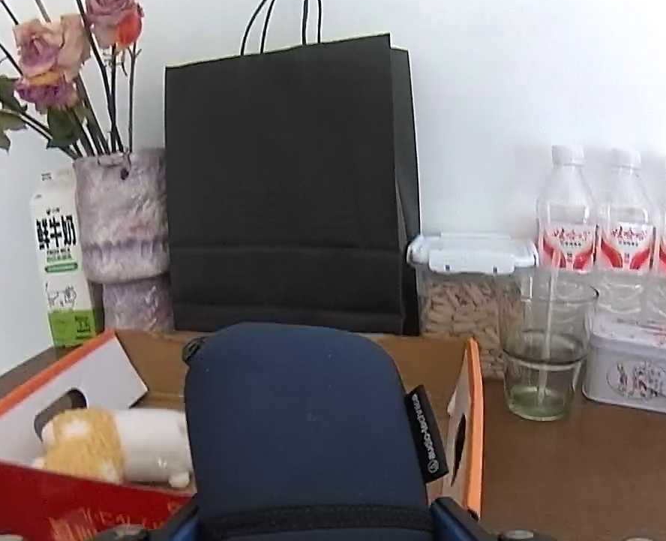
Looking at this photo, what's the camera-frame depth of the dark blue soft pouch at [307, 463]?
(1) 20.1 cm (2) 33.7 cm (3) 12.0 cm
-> (3)
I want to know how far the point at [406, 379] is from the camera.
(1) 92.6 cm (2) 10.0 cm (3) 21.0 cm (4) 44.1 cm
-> (4)
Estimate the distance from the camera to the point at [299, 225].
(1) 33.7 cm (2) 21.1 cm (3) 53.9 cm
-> (3)
